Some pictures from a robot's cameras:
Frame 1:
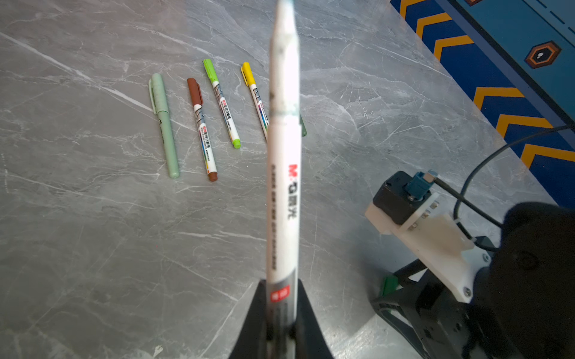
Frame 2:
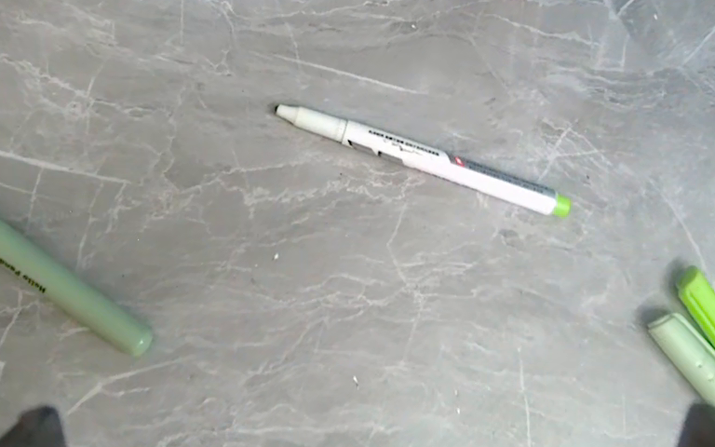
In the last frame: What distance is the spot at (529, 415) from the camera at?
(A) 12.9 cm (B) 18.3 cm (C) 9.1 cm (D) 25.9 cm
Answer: D
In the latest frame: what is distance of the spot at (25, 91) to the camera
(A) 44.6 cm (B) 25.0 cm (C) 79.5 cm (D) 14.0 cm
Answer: B
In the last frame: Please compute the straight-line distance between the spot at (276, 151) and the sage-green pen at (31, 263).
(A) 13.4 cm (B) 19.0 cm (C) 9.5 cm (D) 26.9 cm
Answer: C
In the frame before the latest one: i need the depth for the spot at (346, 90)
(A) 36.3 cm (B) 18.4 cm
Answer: A
